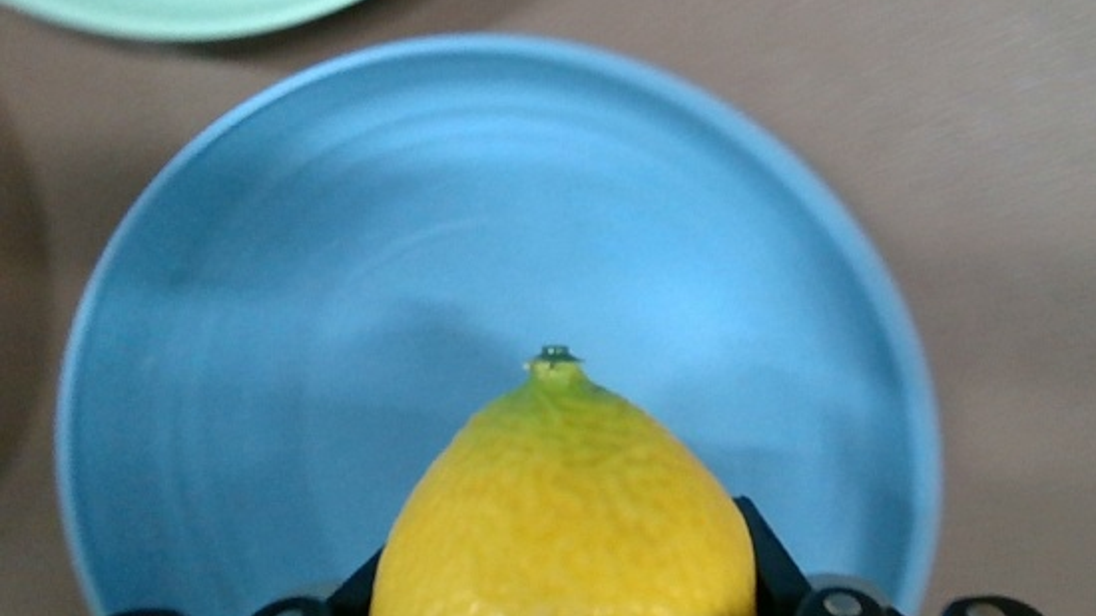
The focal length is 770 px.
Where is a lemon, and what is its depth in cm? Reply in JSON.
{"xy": [564, 571], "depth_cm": 10.2}
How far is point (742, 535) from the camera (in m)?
0.120
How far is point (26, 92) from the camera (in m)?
0.195
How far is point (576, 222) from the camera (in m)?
0.183
